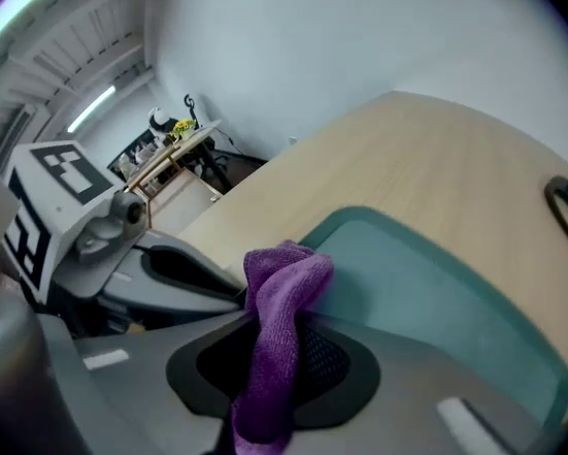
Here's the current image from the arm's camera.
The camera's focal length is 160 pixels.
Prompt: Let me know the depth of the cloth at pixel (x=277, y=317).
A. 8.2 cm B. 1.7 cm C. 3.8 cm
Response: A

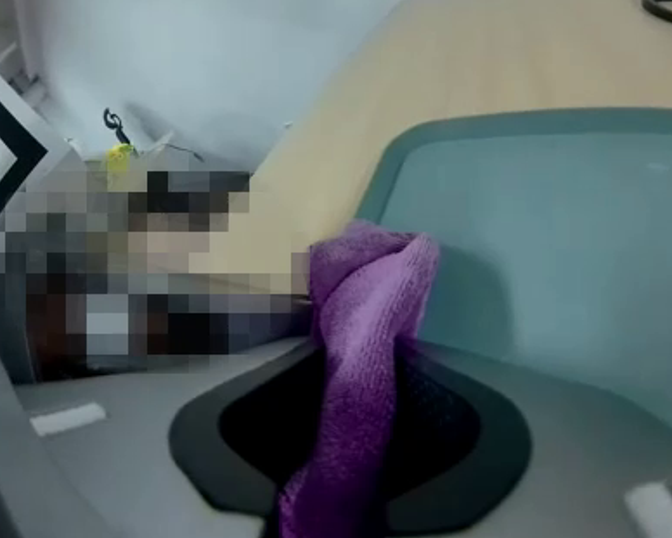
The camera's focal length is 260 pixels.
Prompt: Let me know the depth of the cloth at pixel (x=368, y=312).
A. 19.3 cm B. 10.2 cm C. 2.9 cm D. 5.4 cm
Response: B

